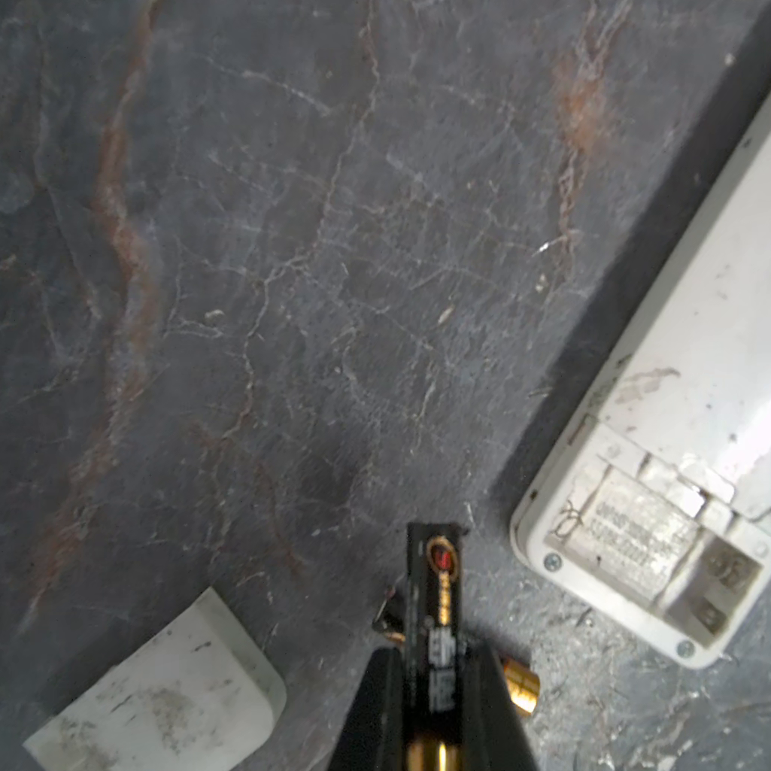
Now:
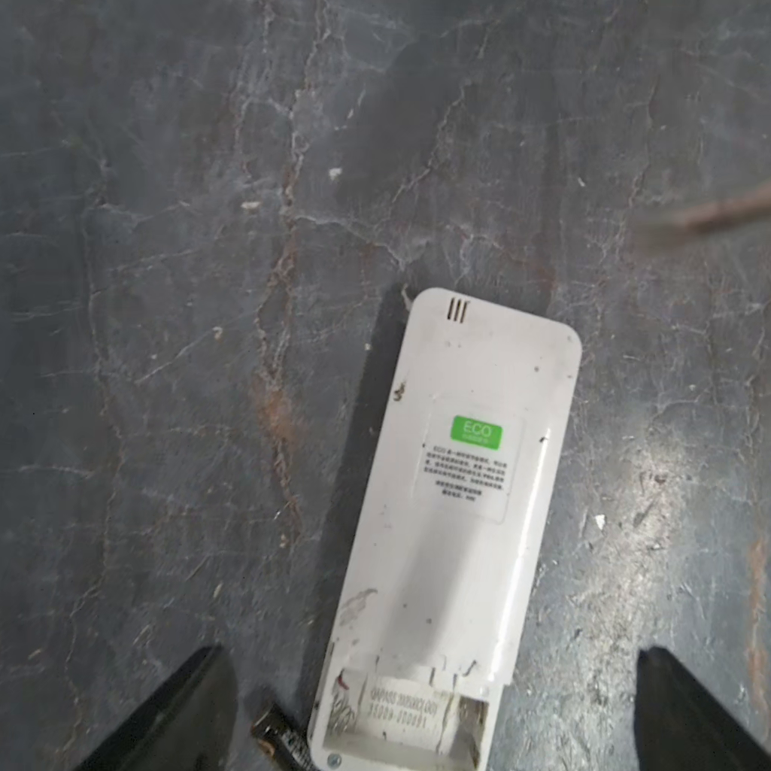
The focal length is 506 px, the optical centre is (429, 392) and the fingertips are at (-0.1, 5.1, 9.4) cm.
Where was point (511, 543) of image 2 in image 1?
out of view
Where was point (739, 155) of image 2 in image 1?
out of view
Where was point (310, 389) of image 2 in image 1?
[635, 92]
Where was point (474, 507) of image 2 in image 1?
out of view
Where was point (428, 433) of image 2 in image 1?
out of view
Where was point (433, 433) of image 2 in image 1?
out of view
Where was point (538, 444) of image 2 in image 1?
out of view
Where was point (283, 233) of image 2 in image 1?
out of view
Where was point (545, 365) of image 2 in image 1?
out of view
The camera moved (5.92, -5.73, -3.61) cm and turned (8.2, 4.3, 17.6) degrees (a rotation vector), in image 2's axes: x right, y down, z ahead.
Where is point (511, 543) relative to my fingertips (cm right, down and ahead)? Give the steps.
Match in image 1: out of view, so can't triangulate
Estimated depth ≈ 15.3 cm
Right of the camera ≈ 2.5 cm
Down from the camera ≈ 4.3 cm
From the fingertips = (right, down, depth) − fingertips = (2.5, 4.3, 15.3) − (-0.1, 5.1, 9.4) = (2.6, -0.8, 5.9) cm
Between the fingers? no
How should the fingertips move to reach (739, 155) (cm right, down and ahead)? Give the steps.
Match in image 1: out of view, so can't triangulate
Estimated depth ≈ 18.3 cm
Right of the camera ≈ 11.2 cm
Down from the camera ≈ -8.0 cm
From the fingertips = (right, down, depth) − fingertips = (11.2, -8.0, 18.3) − (-0.1, 5.1, 9.4) = (11.3, -13.1, 8.9) cm
Between the fingers? no
